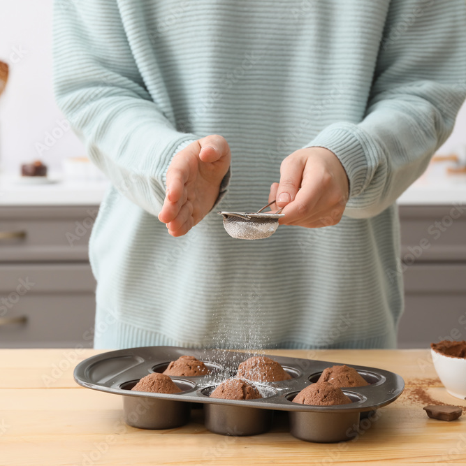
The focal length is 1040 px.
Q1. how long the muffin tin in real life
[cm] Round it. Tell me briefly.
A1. Somewhere around 31 centimetres.

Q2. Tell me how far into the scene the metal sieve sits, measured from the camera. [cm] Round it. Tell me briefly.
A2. Approximately 105 centimetres.

